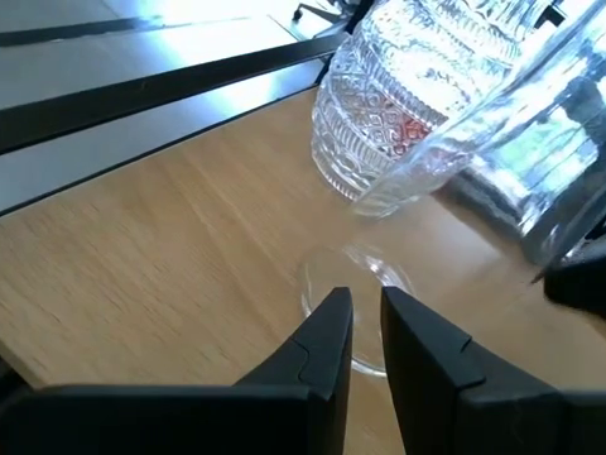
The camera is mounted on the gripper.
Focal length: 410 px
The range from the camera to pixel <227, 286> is 132 mm.
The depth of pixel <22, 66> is 1439 mm.
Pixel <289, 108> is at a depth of 210 mm.
